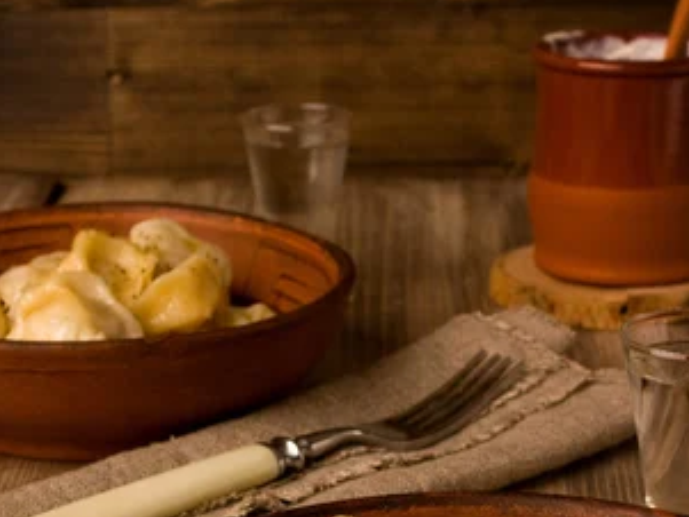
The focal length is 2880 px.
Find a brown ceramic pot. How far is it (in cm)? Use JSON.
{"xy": [626, 165], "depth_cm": 115.2}
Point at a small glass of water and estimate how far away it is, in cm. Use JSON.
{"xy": [298, 163], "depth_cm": 125.8}
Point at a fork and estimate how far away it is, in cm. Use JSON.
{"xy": [255, 465], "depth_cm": 97.2}
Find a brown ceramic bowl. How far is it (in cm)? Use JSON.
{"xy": [92, 371], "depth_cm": 99.0}
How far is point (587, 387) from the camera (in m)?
1.066
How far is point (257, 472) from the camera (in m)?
0.972
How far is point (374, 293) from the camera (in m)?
1.212
